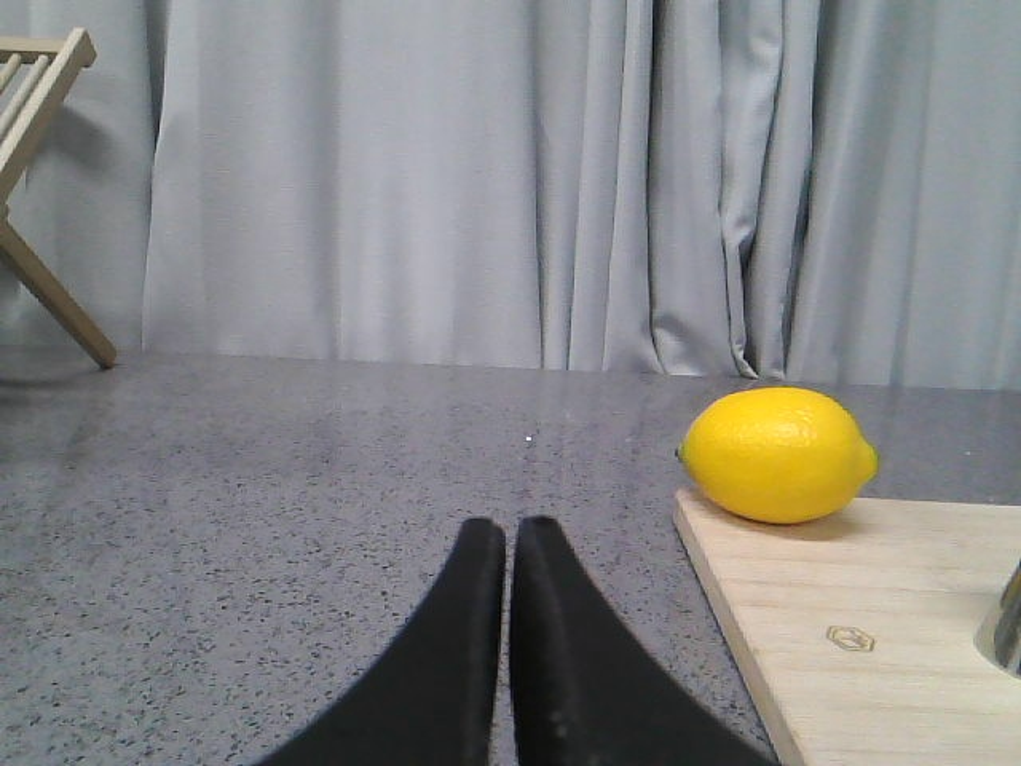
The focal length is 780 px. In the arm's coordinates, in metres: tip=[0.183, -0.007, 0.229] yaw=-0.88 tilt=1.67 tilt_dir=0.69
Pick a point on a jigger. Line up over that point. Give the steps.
Jigger: pixel (997, 639)
Spot straight below the gripper: below the picture
Gap right in the picture ≈ 0.190 m
Gap up in the picture ≈ 0.149 m
Picture right, in the arm's axes = (cos(yaw), sin(yaw)) = (cos(-0.88), sin(-0.88)) = (0.637, -0.771)
Picture up, in the arm's axes = (-sin(yaw), cos(yaw)) = (0.771, 0.637)
Move = gap right * picture right + gap up * picture up = 0.190 * (0.637, -0.771) + 0.149 * (0.771, 0.637) = (0.236, -0.052) m
Goal = tip + move = (0.183, -0.007) + (0.236, -0.052) = (0.419, -0.059) m
Distance to move = sqrt(0.236^2 + (-0.052)^2) = 0.242 m
Lined up to begin with (within 0.02 m)? 0.242 >= 0.02, so no
